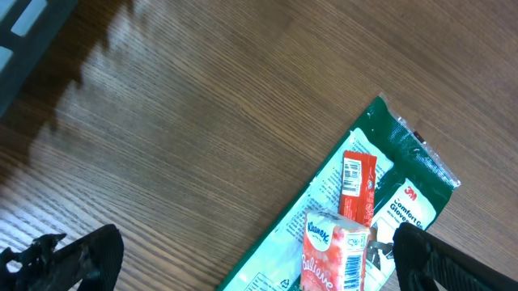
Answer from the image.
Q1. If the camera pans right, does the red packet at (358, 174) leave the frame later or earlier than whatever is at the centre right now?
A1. later

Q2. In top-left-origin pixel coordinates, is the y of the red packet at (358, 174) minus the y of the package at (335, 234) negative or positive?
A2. negative

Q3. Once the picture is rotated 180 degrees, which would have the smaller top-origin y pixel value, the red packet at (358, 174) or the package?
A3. the package

